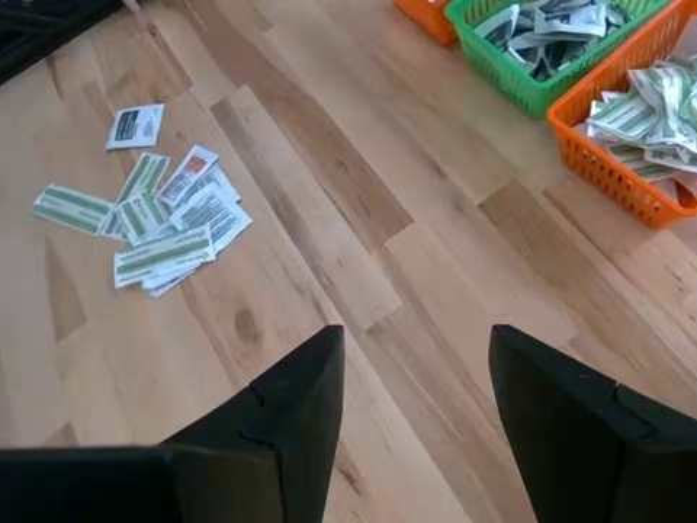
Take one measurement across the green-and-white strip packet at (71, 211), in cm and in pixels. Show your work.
True size: about 3.5 cm
Opposite edges: (67, 226), (79, 192)
Size in pixels = sqrt((79 - 67)^2 + (226 - 192)^2) = 36 px
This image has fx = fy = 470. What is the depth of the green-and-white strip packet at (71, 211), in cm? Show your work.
Depth = focal length * true size / size in pixels = 470 * 3.5 / 36 = 45.7 cm
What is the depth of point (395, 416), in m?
0.315
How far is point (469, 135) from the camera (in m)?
0.384
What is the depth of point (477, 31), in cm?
36.4
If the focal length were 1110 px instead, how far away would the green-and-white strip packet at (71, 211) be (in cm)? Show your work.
Depth = focal length * true size / size in pixels = 1110 * 3.5 / 36 = 107.9 cm
